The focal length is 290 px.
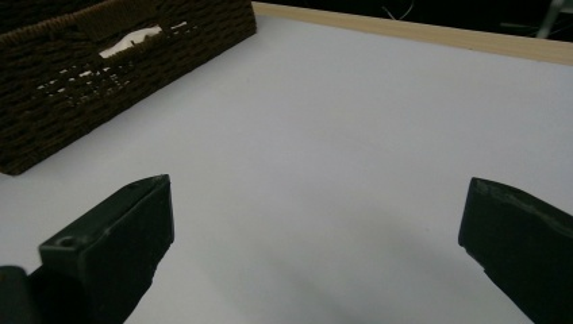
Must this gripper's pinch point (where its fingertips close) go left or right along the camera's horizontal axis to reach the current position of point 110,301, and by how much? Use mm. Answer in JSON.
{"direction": "left", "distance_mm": 47}

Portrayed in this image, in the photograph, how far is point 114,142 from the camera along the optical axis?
12.79 inches

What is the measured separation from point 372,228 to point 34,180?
1.110ft

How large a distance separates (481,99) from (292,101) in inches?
7.17

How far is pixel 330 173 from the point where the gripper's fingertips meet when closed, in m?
0.133

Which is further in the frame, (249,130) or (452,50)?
(452,50)

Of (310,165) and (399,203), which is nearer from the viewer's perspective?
(399,203)

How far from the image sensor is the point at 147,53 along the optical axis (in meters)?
0.360

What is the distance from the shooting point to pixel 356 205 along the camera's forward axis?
217 millimetres

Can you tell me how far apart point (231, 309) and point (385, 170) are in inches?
5.97

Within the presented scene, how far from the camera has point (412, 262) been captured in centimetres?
18.2

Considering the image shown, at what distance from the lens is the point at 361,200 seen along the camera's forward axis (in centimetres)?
22.0

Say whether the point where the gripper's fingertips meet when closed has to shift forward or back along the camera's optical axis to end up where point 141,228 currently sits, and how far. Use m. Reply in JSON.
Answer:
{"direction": "back", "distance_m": 0.040}

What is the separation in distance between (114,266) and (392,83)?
12.25 inches

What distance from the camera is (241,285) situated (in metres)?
0.189

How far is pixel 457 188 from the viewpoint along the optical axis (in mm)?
212

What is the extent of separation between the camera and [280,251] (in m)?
0.201

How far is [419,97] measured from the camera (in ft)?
0.947

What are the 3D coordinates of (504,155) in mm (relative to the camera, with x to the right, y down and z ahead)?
(168, -5, 223)

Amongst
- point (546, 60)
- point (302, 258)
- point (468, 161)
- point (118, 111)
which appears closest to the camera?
point (302, 258)

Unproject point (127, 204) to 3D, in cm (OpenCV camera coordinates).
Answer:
(-3.8, 1.0, 7.0)

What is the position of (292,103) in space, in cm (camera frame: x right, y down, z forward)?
(0.8, -6.5, 31.8)

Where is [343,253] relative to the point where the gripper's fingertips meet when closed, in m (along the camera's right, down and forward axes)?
(0.030, 0.052, 0.082)

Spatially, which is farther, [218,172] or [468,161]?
[218,172]

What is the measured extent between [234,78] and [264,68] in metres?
0.042

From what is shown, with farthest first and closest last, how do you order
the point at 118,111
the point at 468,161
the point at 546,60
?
1. the point at 118,111
2. the point at 546,60
3. the point at 468,161

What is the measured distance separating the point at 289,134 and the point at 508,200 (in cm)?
22.5
